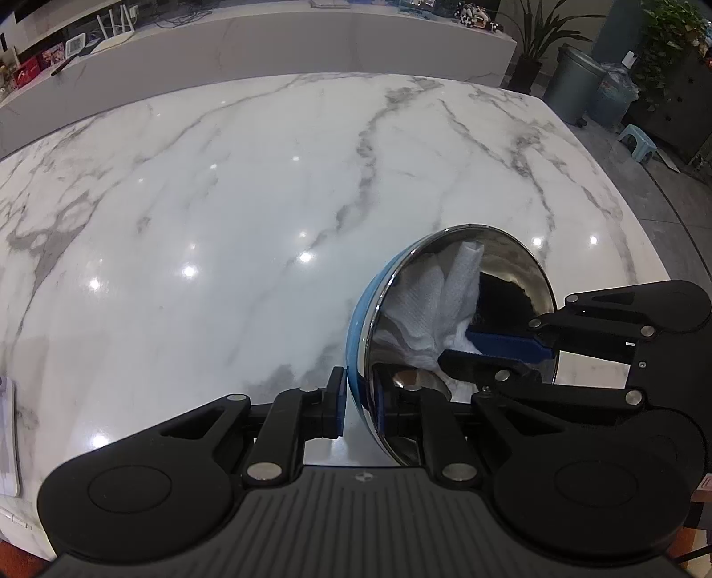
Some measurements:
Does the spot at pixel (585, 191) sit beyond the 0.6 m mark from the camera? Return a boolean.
False
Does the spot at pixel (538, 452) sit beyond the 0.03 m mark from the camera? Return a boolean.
True
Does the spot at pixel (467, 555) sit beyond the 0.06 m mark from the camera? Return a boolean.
False
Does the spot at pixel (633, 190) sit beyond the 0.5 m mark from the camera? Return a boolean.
True
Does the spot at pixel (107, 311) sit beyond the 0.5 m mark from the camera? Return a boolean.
False
